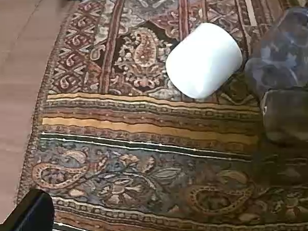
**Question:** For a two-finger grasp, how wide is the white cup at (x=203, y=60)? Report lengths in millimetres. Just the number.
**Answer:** 83

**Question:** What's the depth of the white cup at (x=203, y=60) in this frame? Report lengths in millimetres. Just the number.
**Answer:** 327

